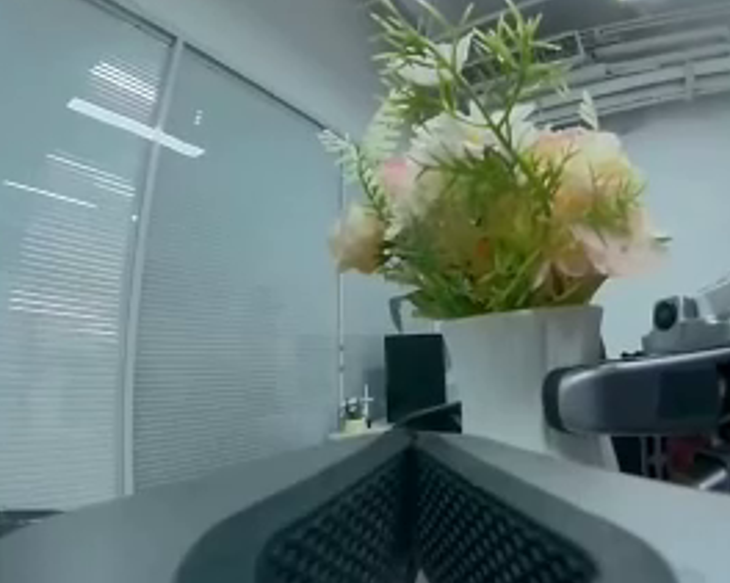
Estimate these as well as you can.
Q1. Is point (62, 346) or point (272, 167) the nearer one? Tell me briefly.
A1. Going with point (62, 346).

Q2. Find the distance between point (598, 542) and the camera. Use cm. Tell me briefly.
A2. Depth: 7.0 cm.

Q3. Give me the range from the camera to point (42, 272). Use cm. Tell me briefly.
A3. Maybe 113.6 cm.

